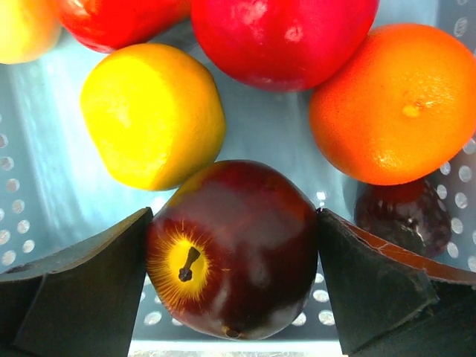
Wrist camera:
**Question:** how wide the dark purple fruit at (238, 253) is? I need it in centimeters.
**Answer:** 7.0

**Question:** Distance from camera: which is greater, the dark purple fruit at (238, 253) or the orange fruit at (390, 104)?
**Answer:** orange fruit

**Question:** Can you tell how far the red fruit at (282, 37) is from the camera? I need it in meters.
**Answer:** 0.109

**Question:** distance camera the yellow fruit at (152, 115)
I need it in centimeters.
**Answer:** 13.0

